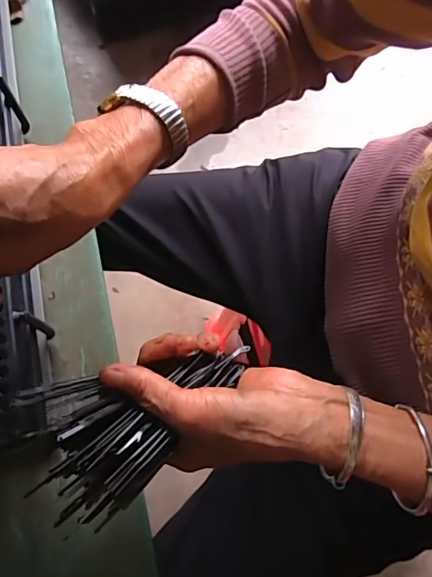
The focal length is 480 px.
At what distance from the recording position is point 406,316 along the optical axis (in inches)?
14.08

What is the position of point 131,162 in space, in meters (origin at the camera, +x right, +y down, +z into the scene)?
(-0.047, -0.072, 0.272)

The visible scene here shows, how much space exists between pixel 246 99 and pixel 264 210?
0.193 metres

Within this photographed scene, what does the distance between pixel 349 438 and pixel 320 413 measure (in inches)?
0.82

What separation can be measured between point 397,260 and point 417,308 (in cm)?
4.0

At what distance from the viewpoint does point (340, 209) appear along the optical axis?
17.85 inches

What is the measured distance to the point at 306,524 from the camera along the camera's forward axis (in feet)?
1.591

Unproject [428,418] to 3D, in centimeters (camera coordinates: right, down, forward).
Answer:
(13.4, 8.1, 30.4)

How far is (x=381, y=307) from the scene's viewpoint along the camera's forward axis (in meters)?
0.378

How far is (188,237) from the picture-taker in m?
0.579

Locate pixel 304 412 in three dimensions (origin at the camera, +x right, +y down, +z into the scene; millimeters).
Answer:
(51, 70, 274)

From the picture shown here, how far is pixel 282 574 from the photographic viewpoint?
47.0cm

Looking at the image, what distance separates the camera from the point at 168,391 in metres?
0.284

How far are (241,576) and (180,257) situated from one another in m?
0.335

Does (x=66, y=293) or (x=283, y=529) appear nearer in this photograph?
(x=66, y=293)

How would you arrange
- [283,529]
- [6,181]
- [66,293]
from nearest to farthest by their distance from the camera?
1. [6,181]
2. [66,293]
3. [283,529]

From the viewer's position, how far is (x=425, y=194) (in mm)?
318

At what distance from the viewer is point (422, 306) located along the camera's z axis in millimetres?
344

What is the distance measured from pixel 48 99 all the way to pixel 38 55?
0.062 m

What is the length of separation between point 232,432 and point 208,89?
213 mm

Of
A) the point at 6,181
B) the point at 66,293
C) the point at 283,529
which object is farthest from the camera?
the point at 283,529
